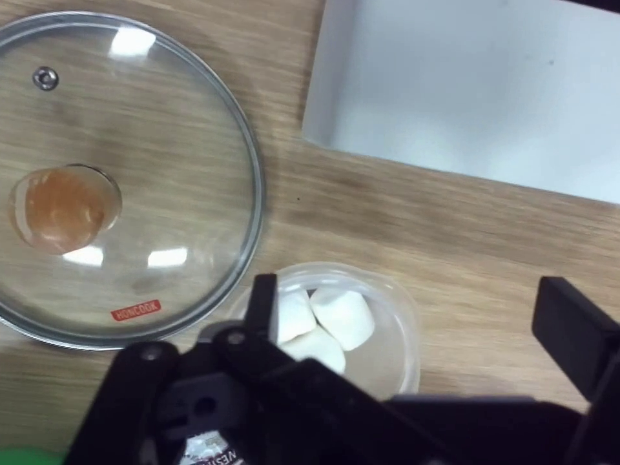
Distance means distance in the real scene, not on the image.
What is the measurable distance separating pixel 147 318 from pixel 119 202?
0.227ft

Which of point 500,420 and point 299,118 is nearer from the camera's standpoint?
point 500,420

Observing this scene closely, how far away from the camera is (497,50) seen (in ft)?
0.613

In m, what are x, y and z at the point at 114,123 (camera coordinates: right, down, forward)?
(-0.096, -0.054, 0.237)

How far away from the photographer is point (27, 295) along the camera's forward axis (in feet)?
0.827

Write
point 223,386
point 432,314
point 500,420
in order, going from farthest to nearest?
point 432,314 > point 223,386 > point 500,420

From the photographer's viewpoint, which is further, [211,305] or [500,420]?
[211,305]

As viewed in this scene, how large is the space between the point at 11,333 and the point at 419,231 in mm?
228

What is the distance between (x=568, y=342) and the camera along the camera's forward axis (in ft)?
0.454

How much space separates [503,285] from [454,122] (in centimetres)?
12.7

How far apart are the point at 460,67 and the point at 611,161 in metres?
0.081

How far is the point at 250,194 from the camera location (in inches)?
9.86

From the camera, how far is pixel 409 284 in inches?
10.73

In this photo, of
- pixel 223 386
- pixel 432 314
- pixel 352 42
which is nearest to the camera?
pixel 223 386

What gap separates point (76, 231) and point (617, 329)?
0.608 feet

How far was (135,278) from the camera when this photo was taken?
256mm

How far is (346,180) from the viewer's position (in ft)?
0.835

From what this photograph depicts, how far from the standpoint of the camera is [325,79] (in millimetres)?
206

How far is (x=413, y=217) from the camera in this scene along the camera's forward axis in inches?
10.34

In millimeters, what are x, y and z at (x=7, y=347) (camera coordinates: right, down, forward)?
(-163, 62, 260)

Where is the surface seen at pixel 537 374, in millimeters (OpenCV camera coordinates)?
(144, 90, 295)

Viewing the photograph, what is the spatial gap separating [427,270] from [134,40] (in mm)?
193

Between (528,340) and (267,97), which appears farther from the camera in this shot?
(528,340)
